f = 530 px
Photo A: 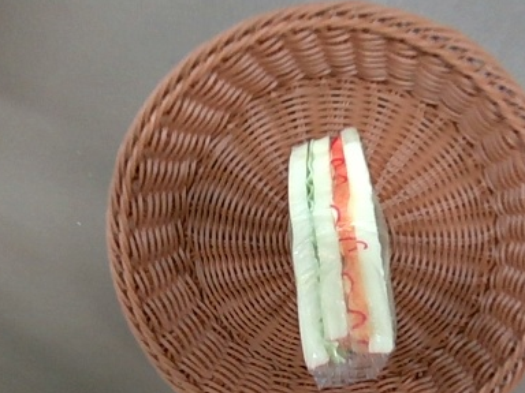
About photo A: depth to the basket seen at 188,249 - 395 mm
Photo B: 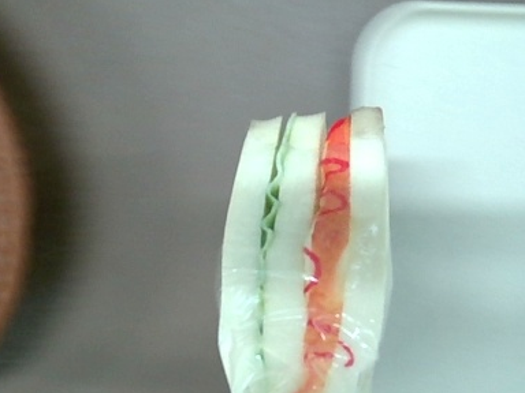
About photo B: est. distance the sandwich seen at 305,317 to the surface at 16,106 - 276 mm
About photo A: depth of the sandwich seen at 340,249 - 280 mm
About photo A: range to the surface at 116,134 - 404 mm
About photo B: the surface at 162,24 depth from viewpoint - 323 mm
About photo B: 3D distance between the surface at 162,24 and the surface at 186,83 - 34 mm
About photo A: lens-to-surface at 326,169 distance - 309 mm
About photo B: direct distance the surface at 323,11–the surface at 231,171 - 105 mm
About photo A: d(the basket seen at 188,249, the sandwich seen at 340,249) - 150 mm
